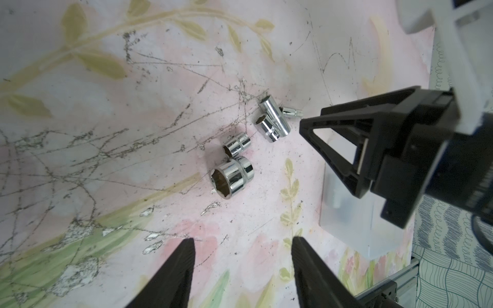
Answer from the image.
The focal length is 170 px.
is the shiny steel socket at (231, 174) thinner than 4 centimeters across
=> Yes
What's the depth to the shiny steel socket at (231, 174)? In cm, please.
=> 15.2 centimeters.
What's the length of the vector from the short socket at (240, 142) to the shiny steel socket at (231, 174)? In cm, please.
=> It's about 3.4 centimeters.
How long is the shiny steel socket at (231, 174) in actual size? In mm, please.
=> Maybe 42 millimeters.
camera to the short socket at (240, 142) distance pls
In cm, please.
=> I'd estimate 17.2 centimeters.
